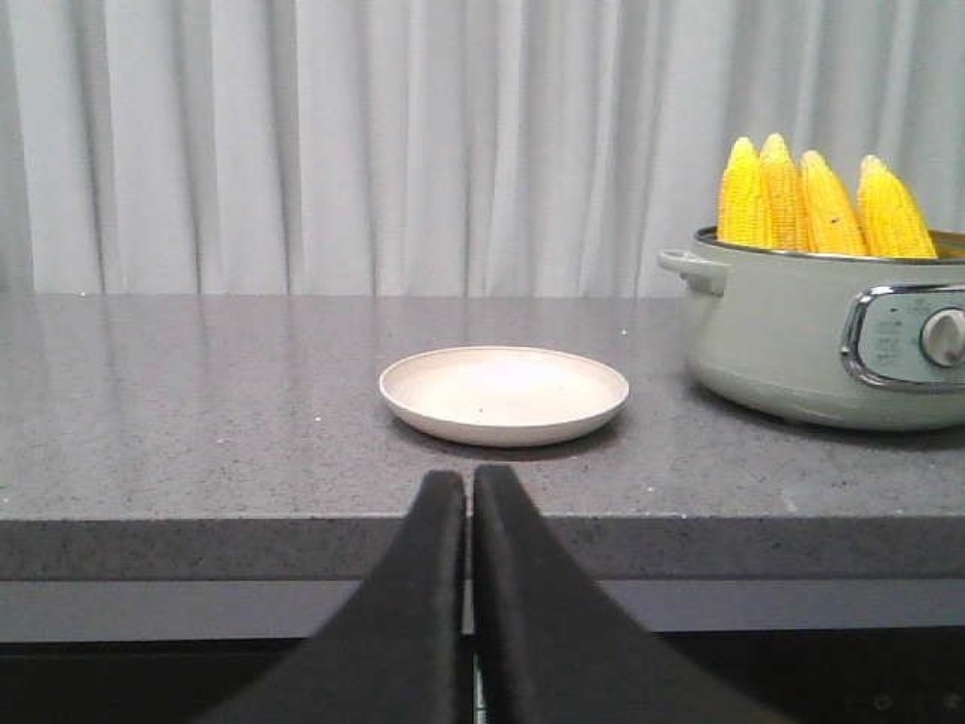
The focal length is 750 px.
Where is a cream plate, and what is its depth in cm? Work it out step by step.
Location: (505, 395)
Edge pixels: (380, 396), (628, 396)
Size in pixels = 628 - 380 = 248 px
Actual size ≈ 18.7 cm
Depth = focal length · actual size / size in pixels = 750 · 18.7 / 248 = 56.6 cm
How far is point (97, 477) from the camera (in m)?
0.48
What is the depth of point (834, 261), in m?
0.52
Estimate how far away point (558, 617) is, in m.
0.07
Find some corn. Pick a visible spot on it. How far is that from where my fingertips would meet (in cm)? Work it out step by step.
Where the fingertips would meet: at (469, 514), depth ≈ 12.0 cm
Corn: at (822, 201), depth ≈ 68.0 cm
Forward = object depth - fingertip depth = 68.0 - 12.0 = 56.0 cm
Right of the fingertips ≈ 32.0 cm
Down from the fingertips ≈ -14.5 cm
Total distance = √(forward² + right² + down²) = √(56.0² + 32.0² + (-14.5)²) = 66.1 cm
